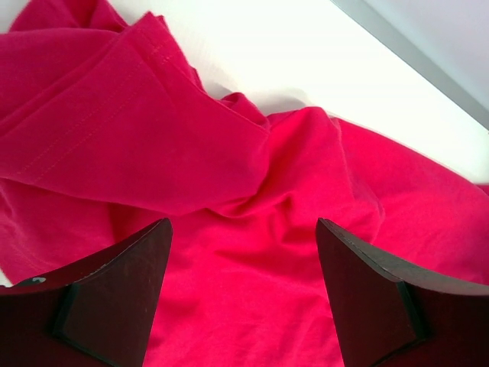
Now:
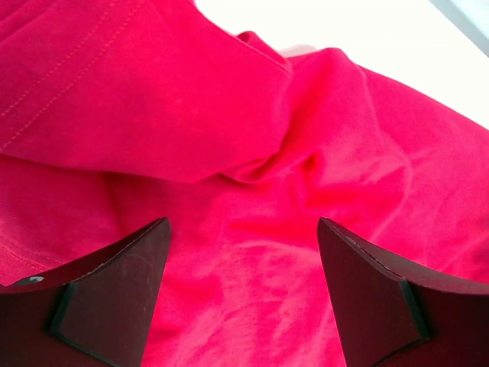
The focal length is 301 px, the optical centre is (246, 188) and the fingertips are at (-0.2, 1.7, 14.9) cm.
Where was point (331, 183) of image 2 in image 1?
[305, 223]
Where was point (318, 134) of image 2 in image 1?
[293, 180]
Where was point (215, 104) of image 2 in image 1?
[203, 153]
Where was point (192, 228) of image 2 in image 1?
[179, 253]
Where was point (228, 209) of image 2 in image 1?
[213, 238]
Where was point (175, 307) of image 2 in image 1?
[157, 321]
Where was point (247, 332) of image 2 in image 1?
[224, 351]
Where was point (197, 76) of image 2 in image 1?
[189, 132]
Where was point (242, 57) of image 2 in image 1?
[226, 119]
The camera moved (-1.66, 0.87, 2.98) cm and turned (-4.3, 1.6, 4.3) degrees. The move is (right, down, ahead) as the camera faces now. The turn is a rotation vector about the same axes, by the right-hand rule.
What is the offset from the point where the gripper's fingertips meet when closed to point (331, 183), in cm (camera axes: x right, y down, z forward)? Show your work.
In image 1: (305, 223)
Lens distortion: small
Without the rotation = (305, 223) rotated by (4.3, -1.6, -4.3) degrees = (298, 196)
Shift in x = 298 - 331 = -33 px
Pixels from centre = 298 - 246 = 52 px
Depth = (focal length · move right - pixels from centre · move ahead) / shift = (301 · (-1.66) - 52 · 2.98) / (-33) = (-499.66 - 154.96) / (-33) = -654.62 / (-33) = 19.8 cm
Right of the camera = (x - centre x) · depth / focal length = (331 - 246) · 19.8 / 301 = 5.6 cm
Down from the camera = (y - centre y) · depth / focal length = (183 - 188) · 19.8 / 301 = -0.3 cm
From the fingertips = (right, down, depth) - fingertips = (5.6, -0.3, 19.8) - (-0.2, 1.7, 14.9) = (5.8, -2.0, 4.9) cm
Between the fingers? no
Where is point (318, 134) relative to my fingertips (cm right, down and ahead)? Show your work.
In image 1: (293, 180)
Lens distortion: small
Without the rotation = (293, 180) rotated by (4.3, -1.6, -4.3) degrees = (283, 154)
Shift in x = 283 - 318 = -35 px
Pixels from centre = 283 - 246 = 37 px
Depth = (focal length · move right - pixels from centre · move ahead) / shift = (301 · (-1.66) - 37 · 2.98) / (-35) = (-499.66 - 110.26) / (-35) = -609.92 / (-35) = 17.4 cm
Right of the camera = (x - centre x) · depth / focal length = (318 - 246) · 17.4 / 301 = 4.2 cm
Down from the camera = (y - centre y) · depth / focal length = (134 - 188) · 17.4 / 301 = -3.1 cm
From the fingertips = (right, down, depth) - fingertips = (4.2, -3.1, 17.4) - (-0.2, 1.7, 14.9) = (4.4, -4.8, 2.5) cm
Between the fingers? no
